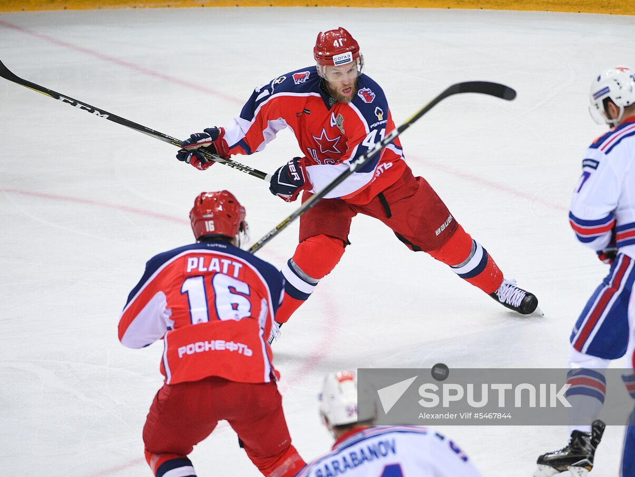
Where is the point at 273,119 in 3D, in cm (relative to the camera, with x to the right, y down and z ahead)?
(-18, -48, 722)

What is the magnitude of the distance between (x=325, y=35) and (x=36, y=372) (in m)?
1.69

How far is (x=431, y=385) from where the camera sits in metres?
6.59

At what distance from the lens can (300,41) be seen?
708 inches

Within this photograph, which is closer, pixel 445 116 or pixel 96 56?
pixel 445 116

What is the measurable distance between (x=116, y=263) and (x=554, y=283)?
219 cm

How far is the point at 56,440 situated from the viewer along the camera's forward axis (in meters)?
6.01

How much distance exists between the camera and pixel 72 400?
650 centimetres

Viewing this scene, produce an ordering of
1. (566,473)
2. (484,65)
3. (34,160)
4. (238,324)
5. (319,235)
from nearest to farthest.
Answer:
(238,324) < (566,473) < (319,235) < (34,160) < (484,65)

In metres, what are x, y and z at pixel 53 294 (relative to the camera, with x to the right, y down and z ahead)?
(-1.21, 0.26, 8.24)

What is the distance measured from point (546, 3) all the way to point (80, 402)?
47.7 ft

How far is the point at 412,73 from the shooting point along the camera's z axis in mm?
15260

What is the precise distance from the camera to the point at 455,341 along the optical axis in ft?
23.8

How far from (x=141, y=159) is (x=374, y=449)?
8.82 metres

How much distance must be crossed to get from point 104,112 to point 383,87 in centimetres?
639

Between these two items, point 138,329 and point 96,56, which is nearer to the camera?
point 138,329

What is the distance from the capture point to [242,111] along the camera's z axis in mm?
7397

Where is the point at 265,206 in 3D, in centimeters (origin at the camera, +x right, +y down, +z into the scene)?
(-29, -18, 1025)

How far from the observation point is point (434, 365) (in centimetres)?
646

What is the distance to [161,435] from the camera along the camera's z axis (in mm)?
4546

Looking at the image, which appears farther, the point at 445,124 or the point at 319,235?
the point at 445,124

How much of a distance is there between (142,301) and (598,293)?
1.34 metres

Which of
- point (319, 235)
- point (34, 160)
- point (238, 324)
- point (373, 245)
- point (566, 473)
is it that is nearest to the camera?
point (238, 324)
